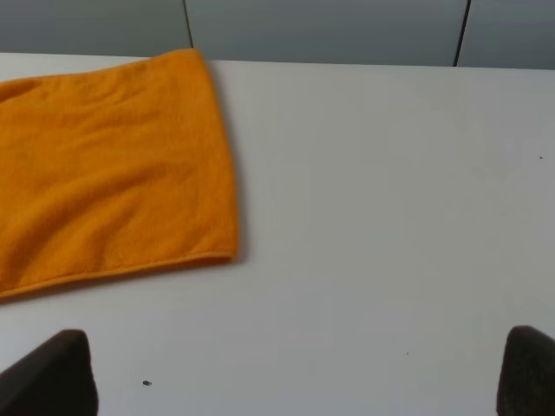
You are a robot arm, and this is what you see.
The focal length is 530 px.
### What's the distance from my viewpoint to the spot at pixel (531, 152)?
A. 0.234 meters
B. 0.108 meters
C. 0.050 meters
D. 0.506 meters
D.

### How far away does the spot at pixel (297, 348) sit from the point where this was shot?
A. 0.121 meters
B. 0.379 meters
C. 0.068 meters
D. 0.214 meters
B.

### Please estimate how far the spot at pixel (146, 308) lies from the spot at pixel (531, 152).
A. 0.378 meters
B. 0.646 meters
A.

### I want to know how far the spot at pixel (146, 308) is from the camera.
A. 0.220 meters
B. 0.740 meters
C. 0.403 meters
C.

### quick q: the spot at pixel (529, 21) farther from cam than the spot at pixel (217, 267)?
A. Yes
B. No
A.

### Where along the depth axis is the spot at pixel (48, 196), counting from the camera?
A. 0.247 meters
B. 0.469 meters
B.

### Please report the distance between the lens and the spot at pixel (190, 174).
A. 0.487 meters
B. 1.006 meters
A.

